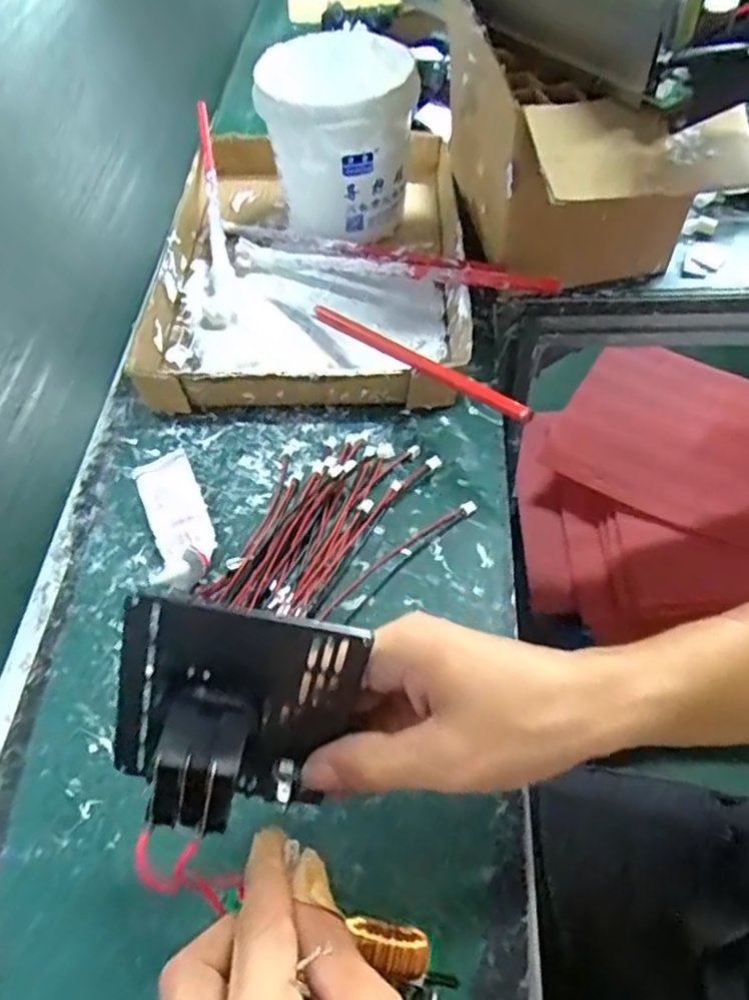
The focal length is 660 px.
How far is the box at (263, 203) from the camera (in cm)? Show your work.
Opposite edges: (131, 340), (471, 340)
Physical size ≈ 27.6 cm
Size in the image = 471 - 131 = 340 px
Distance from the camera = focal length * physical size / size in the image = 660 * 27.6 / 340 = 53.6 cm
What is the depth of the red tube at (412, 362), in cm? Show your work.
Opposite edges: (314, 310), (531, 418)
Physical size ≈ 15.9 cm
Size in the image = sqrt((531 - 314)^2 + (418 - 310)^2) = 242 px
Distance from the camera = focal length * physical size / size in the image = 660 * 15.9 / 242 = 43.4 cm
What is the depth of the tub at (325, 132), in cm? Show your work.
Opposite edges: (357, 24), (357, 242)
Physical size ≈ 18.5 cm
Size in the image = 242 - 24 = 218 px
Distance from the camera = focal length * physical size / size in the image = 660 * 18.5 / 218 = 56.0 cm
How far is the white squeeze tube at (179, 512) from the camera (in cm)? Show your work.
Opposite edges: (165, 454), (190, 591)
Physical size ≈ 8.6 cm
Size in the image = sqrt((190 - 165)^2 + (591 - 454)^2) = 139 px
Distance from the camera = focal length * physical size / size in the image = 660 * 8.6 / 139 = 40.8 cm
